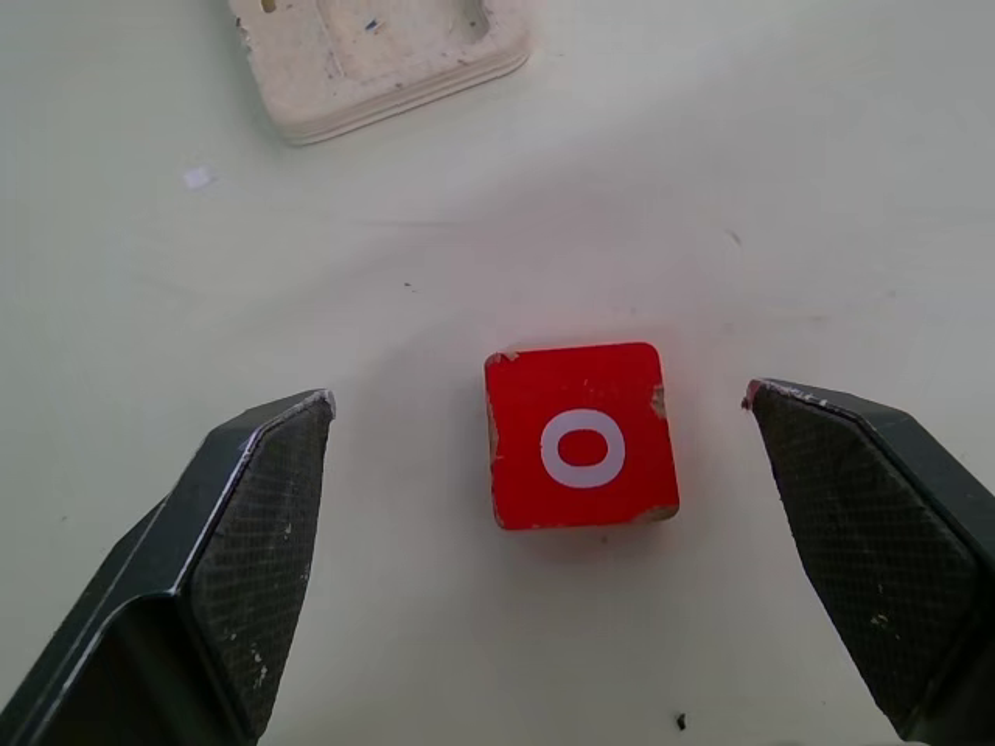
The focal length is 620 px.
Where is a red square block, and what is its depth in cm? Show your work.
Location: (583, 437)
Edge pixels: (488, 443), (668, 430)
Apparent size = sqrt((668 - 488)^2 + (443 - 430)^2) = 180 px
Actual size: about 3.0 cm
Depth = focal length * actual size / apparent size = 620 * 3.0 / 180 = 10.3 cm
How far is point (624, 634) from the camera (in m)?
0.097
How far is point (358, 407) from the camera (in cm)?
11.4
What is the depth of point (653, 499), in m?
0.098
